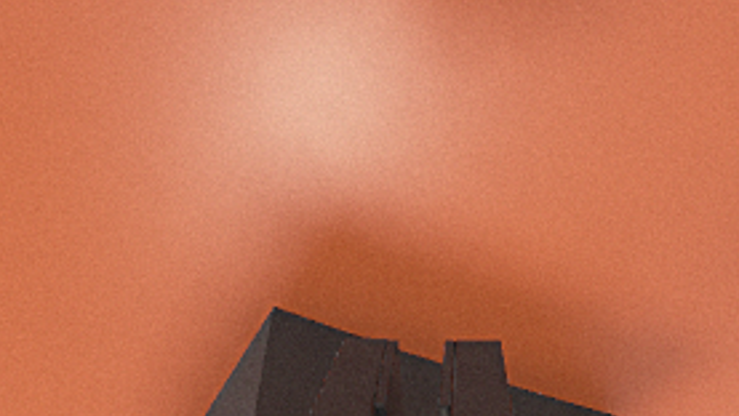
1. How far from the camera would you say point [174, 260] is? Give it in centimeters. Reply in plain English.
Point [174, 260] appears at a camera distance of 17.3 cm.
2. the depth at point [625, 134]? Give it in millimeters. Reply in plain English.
The camera sees point [625, 134] at a depth of 134 mm.
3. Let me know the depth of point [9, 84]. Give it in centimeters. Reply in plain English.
The camera sees point [9, 84] at a depth of 13.8 cm.
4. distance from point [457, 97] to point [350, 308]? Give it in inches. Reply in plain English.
The direct distance between point [457, 97] and point [350, 308] works out to 2.8 in.
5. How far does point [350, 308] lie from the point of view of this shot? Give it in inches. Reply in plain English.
Point [350, 308] is at a depth of 7.1 in.
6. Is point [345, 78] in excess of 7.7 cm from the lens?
Yep
